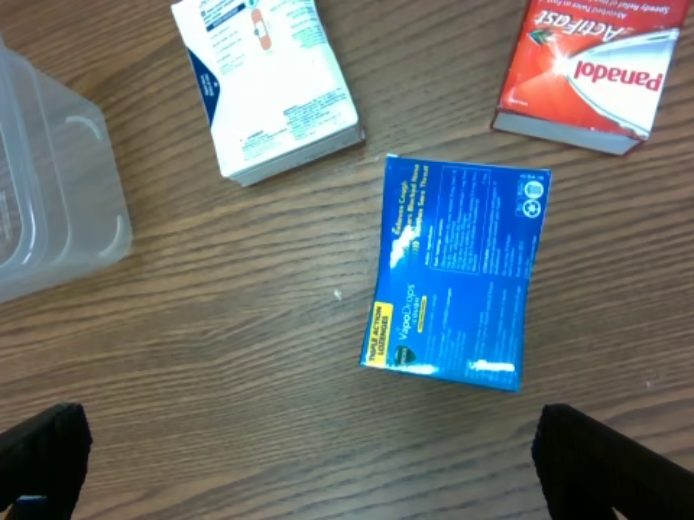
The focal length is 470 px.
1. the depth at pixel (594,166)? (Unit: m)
About 0.262 metres
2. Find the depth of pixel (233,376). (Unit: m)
About 0.287 metres
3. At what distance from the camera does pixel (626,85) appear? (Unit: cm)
About 23.4 centimetres
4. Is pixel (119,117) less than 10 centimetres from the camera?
No
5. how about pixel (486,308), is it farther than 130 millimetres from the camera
Yes
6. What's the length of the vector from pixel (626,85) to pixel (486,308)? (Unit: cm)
About 12.5 centimetres
